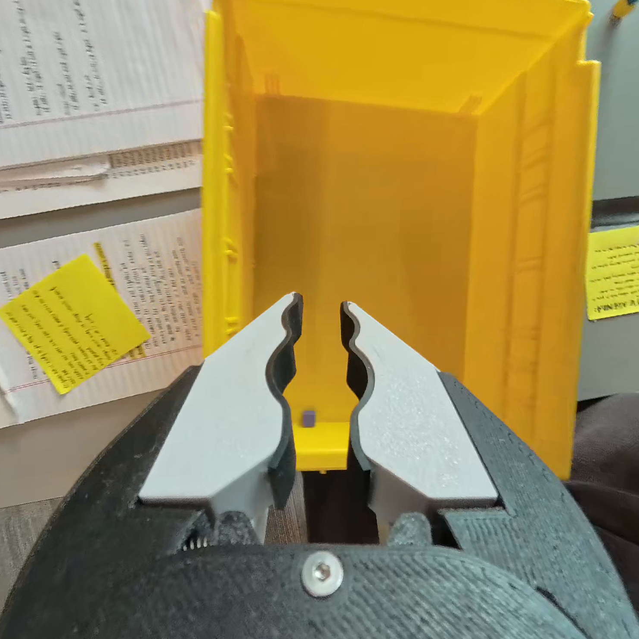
Using depth, how far is the point at 167,549 from the point at 304,56? Answer in a sentence.

The distance separating the point at 167,549 and the point at 304,56 is roughly 0.285 metres.

Please tell me the depth of the point at 153,103 as seen from the camera. Answer in a sentence.

The z-distance from the camera to the point at 153,103 is 0.270 metres.

In this image, which is closer: the point at 304,56 or the point at 167,549? Answer in a sentence.

In the comparison between the point at 304,56 and the point at 167,549, the closer to the camera is the point at 167,549.

Judging from the image, how far is the point at 144,90 from the point at 632,494? Answer in a sentence.

The estimated distance from the point at 632,494 to the point at 144,90 is 0.491 metres.

Q: distance between the point at 13,458 and the point at 504,145? Answer in a sentence.

Taking depth into account, the point at 13,458 and the point at 504,145 are 0.443 metres apart.

Tell me the distance between the camera and the point at 144,90. Answer in a sentence.

Looking through the camera, the point at 144,90 is about 0.270 metres away.

